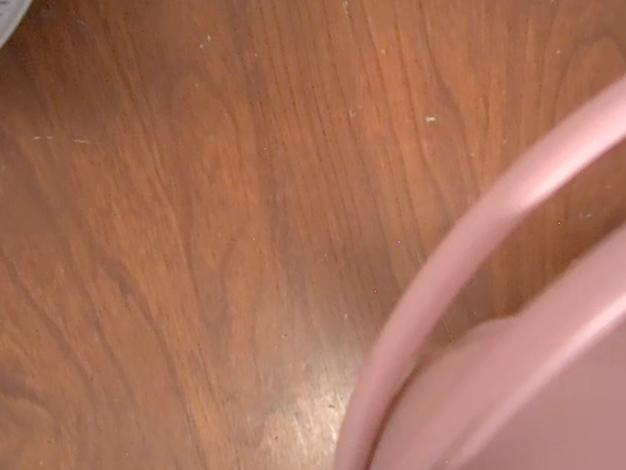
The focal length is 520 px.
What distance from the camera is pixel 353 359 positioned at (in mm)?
190

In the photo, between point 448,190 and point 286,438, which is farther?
point 286,438

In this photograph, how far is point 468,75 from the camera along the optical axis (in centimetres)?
16.7

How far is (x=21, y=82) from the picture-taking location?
16.6cm

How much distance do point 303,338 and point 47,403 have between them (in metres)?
0.092

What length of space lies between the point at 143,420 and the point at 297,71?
12.6 cm

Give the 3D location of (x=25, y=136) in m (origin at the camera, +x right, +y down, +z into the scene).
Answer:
(-0.088, -0.029, 0.170)

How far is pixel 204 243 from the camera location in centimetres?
17.9

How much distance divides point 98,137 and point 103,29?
0.031 meters

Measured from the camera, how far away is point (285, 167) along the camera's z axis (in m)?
0.173

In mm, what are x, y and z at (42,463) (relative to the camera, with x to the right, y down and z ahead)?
(-96, 76, 197)

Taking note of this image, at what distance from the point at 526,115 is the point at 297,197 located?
81 mm

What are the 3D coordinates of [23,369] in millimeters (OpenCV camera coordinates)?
(-98, 43, 188)

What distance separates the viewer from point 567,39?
0.539 feet

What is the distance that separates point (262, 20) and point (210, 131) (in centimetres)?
3.6

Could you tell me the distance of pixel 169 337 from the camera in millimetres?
186

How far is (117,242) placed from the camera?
178 millimetres

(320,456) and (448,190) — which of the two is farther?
(320,456)

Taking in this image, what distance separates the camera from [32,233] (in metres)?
0.177

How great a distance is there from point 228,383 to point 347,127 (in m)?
0.095
